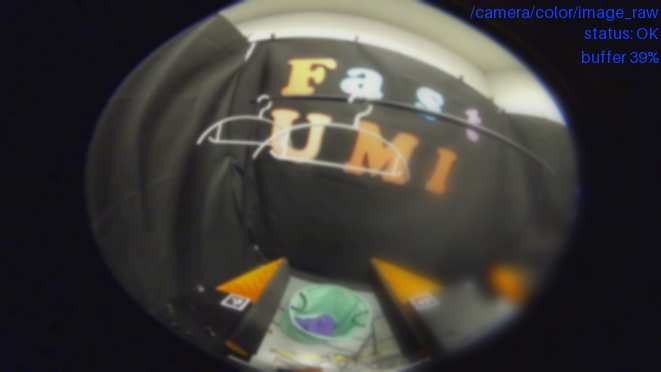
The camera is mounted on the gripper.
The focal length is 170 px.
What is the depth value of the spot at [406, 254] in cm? 101.2
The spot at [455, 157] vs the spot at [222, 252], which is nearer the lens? spot at [455, 157]
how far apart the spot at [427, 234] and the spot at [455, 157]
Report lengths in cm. 56.5
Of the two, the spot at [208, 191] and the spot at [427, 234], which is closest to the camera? spot at [208, 191]
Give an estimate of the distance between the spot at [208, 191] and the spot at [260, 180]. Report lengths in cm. 31.3
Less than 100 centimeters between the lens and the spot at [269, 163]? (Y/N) Y
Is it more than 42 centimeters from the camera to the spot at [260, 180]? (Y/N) Y
